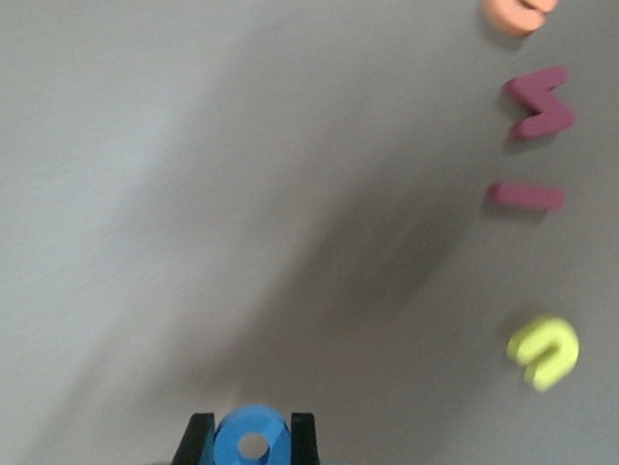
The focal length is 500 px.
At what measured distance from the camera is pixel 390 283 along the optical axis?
200 mm

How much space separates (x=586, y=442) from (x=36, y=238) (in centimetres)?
24.6

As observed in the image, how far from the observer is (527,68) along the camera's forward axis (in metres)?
0.202

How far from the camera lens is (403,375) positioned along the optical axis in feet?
0.671

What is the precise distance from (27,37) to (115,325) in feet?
0.357

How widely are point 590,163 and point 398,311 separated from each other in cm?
10.0

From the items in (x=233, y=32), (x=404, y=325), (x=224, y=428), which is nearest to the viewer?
(x=224, y=428)

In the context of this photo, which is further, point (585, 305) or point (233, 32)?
point (585, 305)

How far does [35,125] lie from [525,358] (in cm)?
21.2

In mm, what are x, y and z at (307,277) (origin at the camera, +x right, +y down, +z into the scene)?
(-1, 18, 195)

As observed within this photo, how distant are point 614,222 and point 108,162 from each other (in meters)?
0.206

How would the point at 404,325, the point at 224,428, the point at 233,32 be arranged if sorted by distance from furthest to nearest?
the point at 404,325, the point at 233,32, the point at 224,428

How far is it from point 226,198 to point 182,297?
0.042 m

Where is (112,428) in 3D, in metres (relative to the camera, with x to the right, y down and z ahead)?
(-0.078, 0.078, 0.187)

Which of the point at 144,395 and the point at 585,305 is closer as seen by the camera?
the point at 144,395

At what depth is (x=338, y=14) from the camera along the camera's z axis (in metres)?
0.188

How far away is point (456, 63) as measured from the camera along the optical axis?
0.197m

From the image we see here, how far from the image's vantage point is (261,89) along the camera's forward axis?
7.33 inches

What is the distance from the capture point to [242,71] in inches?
7.26

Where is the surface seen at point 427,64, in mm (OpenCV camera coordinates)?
(45, -65, 195)

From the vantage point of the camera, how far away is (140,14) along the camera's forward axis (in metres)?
0.177

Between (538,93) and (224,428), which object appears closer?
(224,428)

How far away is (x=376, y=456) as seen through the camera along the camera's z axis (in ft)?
0.675
